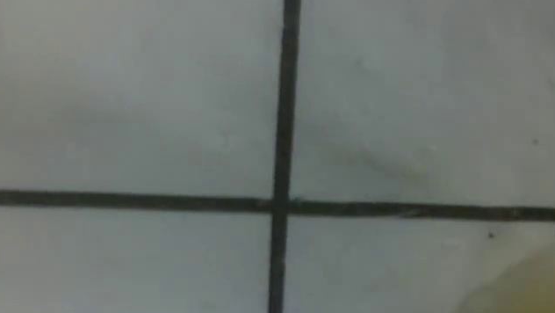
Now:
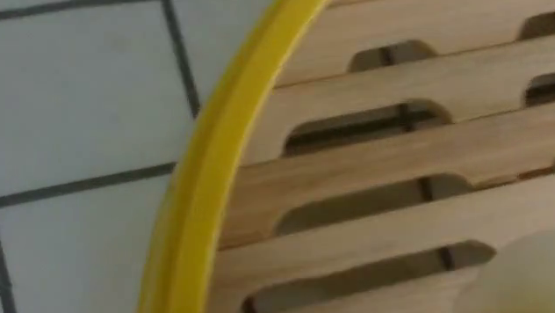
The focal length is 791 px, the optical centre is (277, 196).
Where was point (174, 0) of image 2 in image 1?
out of view
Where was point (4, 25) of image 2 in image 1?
out of view
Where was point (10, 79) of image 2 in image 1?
out of view
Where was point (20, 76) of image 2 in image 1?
out of view
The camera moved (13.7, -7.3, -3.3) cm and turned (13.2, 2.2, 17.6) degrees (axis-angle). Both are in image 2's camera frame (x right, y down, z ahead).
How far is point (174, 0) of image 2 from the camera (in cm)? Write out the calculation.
Same point in image 1: out of view, so can't triangulate
Estimated depth ~ 19.4 cm
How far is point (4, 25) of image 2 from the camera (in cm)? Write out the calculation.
Same point in image 1: out of view, so can't triangulate
Estimated depth ~ 18.5 cm
